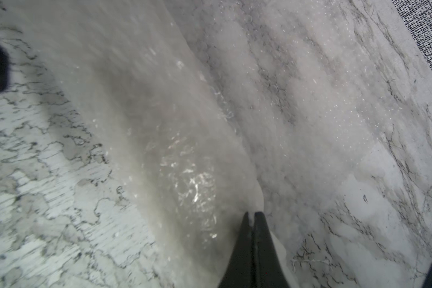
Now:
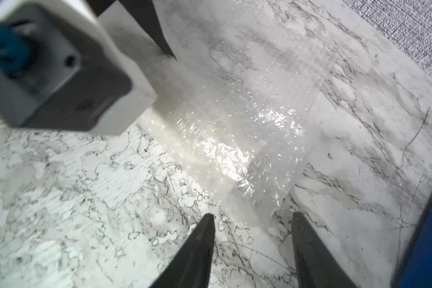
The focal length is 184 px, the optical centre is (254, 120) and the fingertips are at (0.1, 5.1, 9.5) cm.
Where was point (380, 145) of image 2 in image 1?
[408, 188]
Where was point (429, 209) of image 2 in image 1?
out of view
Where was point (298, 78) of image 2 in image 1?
[343, 98]
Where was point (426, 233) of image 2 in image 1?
out of view
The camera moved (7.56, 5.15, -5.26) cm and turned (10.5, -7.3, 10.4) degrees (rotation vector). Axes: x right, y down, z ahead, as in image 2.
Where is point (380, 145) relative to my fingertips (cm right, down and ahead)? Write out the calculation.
Same point in image 1: (408, 188)
Lens distortion: small
Corrected for the turn = (408, 188) rotated by (-10.5, 7.3, -10.4) degrees = (485, 203)
Disparity in x = 485 - 380 = 105 px
Pixels from centre = 485 - 254 = 231 px
Depth = (focal length × move right - pixels from centre × move ahead) / disparity = (184 × 7.56 - 231 × (-5.26)) / 105 = (1391.04 - (-1215.06)) / 105 = 2606.1 / 105 = 24.8 cm
Right of the camera ≈ 17.0 cm
Down from the camera ≈ 3.2 cm
From the fingertips = (right, down, depth) - fingertips = (17.0, 3.2, 24.8) - (0.1, 5.1, 9.5) = (16.9, -1.9, 15.3) cm
Between the fingers? no
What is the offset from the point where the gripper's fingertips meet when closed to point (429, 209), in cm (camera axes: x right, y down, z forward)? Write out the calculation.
Same point in image 1: out of view, so can't triangulate
Estimated depth ≈ 21.7 cm
Right of the camera ≈ 20.8 cm
Down from the camera ≈ 9.8 cm
From the fingertips = (right, down, depth) - fingertips = (20.8, 9.8, 21.7) - (0.1, 5.1, 9.5) = (20.7, 4.7, 12.2) cm
Between the fingers? no
